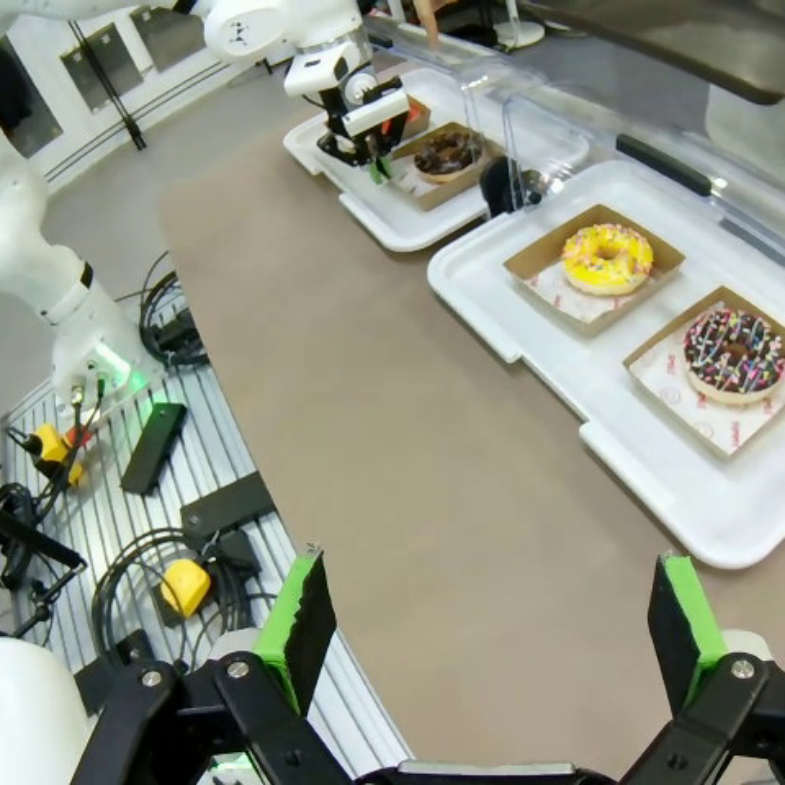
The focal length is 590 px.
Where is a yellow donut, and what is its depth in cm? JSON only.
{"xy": [609, 257], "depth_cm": 58.9}
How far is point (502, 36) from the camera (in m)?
2.91
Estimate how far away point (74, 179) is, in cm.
344.2
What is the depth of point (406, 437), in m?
0.55
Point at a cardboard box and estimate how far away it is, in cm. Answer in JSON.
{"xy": [720, 426], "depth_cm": 47.8}
